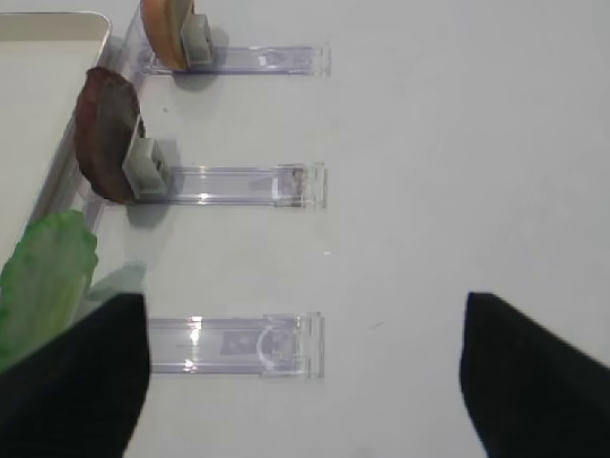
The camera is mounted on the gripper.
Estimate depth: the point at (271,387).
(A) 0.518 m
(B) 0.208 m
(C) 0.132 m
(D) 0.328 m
(D) 0.328 m
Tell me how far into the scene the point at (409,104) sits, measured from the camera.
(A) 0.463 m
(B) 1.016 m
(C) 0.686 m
(A) 0.463 m
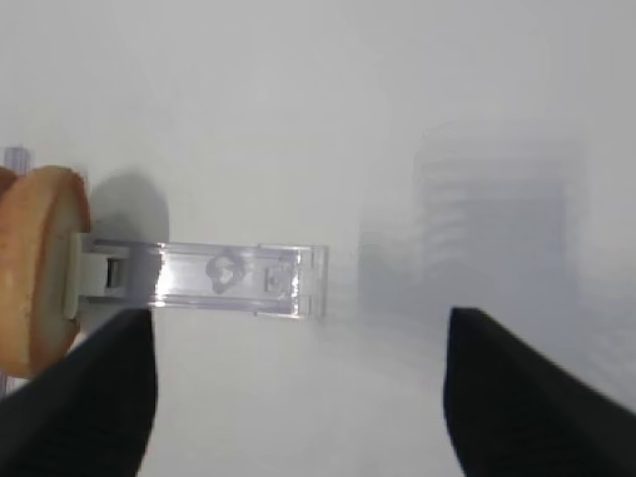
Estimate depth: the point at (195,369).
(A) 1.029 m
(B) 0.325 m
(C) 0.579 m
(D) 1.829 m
(B) 0.325 m
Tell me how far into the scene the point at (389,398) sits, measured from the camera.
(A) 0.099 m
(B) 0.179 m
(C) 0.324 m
(C) 0.324 m
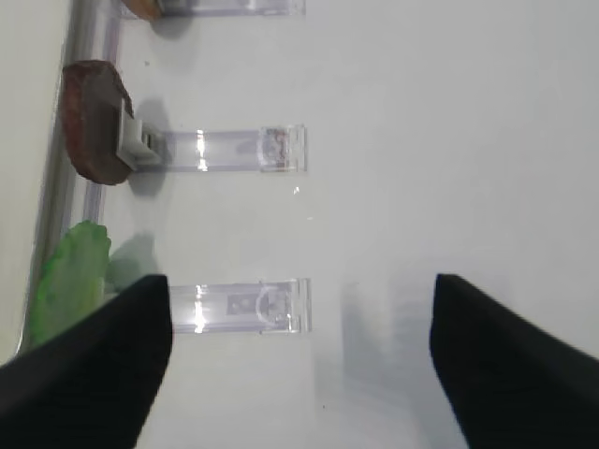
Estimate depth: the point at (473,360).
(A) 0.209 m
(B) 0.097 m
(B) 0.097 m
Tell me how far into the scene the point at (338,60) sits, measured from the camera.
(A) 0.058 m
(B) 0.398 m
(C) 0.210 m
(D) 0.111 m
(B) 0.398 m
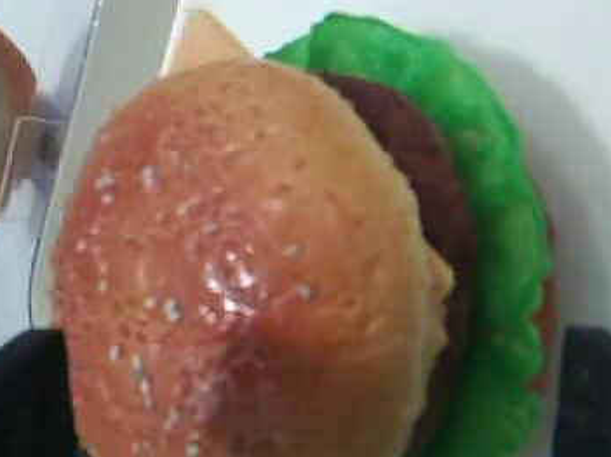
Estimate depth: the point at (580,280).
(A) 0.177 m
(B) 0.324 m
(A) 0.177 m
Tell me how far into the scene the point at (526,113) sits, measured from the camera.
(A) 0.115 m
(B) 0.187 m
(B) 0.187 m
